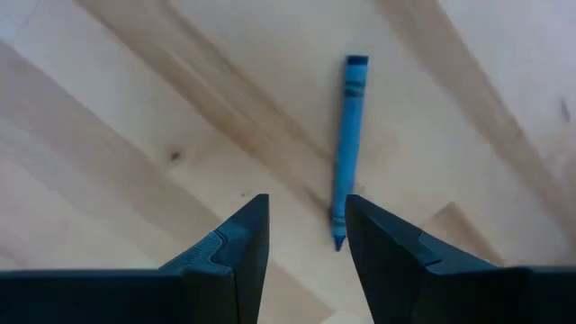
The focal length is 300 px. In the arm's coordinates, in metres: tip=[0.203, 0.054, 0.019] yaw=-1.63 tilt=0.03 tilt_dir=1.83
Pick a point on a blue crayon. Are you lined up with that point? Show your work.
Blue crayon: at (346, 146)
Where the gripper would land: (313, 178)
Error right in the picture: about 0.014 m
Error up in the picture: about 0.016 m
Picture right, in the arm's axes = (cos(yaw), sin(yaw)) = (cos(-1.63), sin(-1.63)) = (-0.059, -0.998)
Picture up, in the arm's axes = (-sin(yaw), cos(yaw)) = (0.998, -0.059)
Move = error right * picture right + error up * picture up = 0.014 * (-0.059, -0.998) + 0.016 * (0.998, -0.059) = (0.015, -0.015) m
Target = tip + move = (0.203, 0.054) + (0.015, -0.015) = (0.218, 0.039) m
Length of the move = sqrt(0.015^2 + (-0.015)^2) = 0.021 m
Lined up (within 0.02 m)? 0.021 >= 0.02, so no
